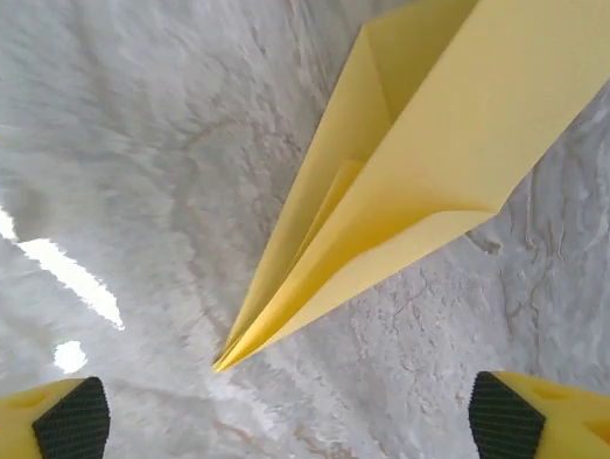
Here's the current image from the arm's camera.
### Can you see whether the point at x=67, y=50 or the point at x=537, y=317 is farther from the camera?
The point at x=537, y=317

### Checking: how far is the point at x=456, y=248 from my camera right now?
0.194 meters

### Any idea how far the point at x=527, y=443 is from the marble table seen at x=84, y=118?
0.124 meters

